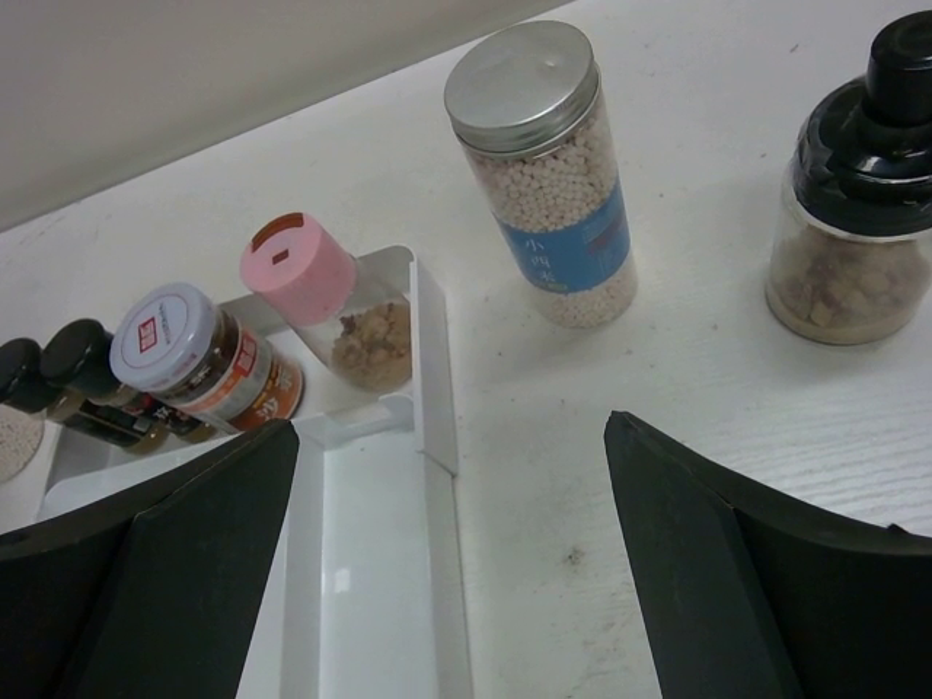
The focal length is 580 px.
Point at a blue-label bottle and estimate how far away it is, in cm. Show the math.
Pixel: (551, 190)
Edge pixels: (487, 198), (615, 155)
Apparent size = √((615 − 487)² + (198 − 155)²) = 135 px
Actual size ≈ 5.5 cm
Depth = focal length × actual size ÷ apparent size = 580 × 5.5 ÷ 135 = 23.6 cm
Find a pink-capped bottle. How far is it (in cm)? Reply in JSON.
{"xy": [313, 291], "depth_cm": 27.3}
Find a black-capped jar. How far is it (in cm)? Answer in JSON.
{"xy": [859, 190], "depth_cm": 19.0}
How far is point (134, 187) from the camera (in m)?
0.582
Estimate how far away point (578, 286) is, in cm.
28.3
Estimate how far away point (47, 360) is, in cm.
30.9
